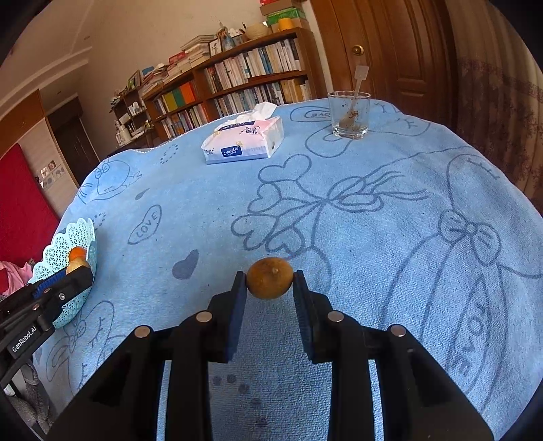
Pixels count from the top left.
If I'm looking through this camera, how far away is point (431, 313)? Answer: Its depth is about 10.4 centimeters.
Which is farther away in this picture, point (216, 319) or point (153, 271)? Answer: Point (153, 271), it's more distant.
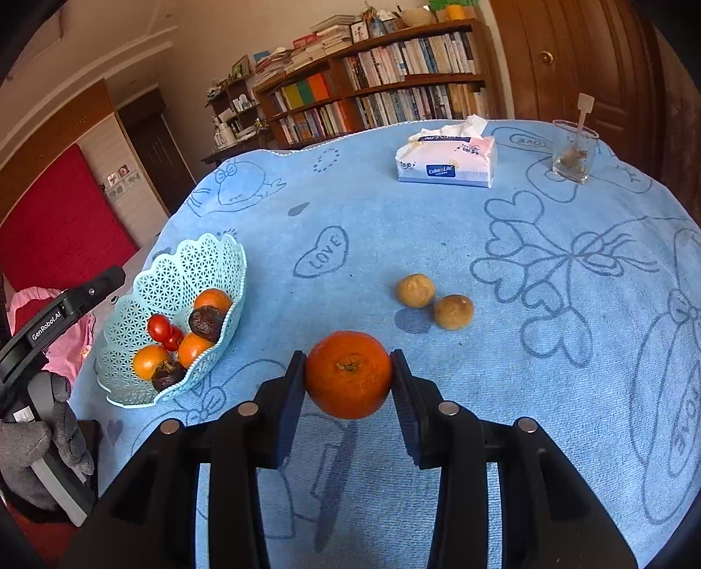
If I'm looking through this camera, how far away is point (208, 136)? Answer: Its depth is about 307.1 centimeters.
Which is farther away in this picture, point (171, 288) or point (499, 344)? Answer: Point (171, 288), it's more distant.
